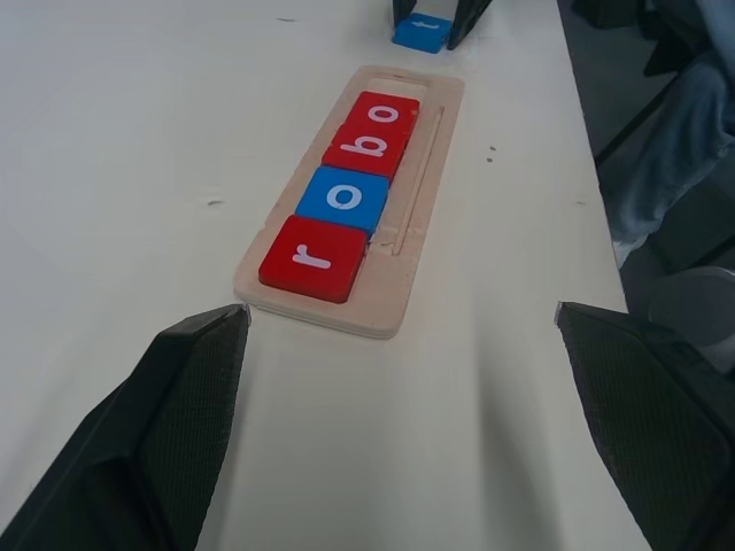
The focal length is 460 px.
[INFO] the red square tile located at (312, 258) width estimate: 3.2cm
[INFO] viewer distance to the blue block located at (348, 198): 18.1cm
